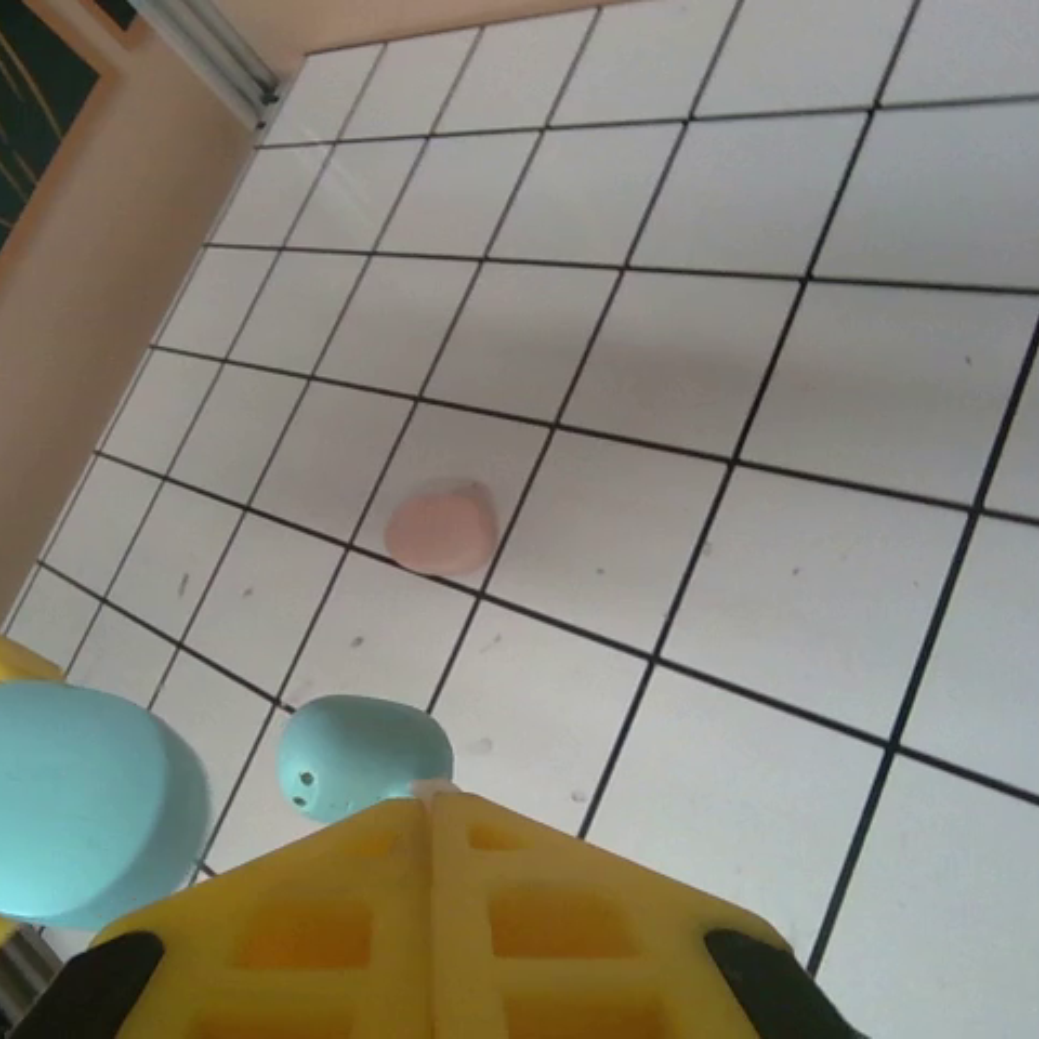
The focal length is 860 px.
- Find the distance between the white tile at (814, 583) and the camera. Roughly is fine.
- about 36 cm
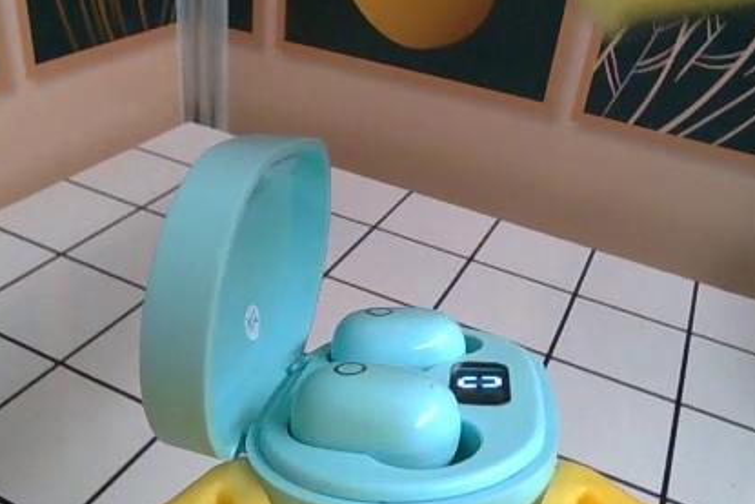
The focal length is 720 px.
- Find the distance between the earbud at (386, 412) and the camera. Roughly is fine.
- about 8 cm
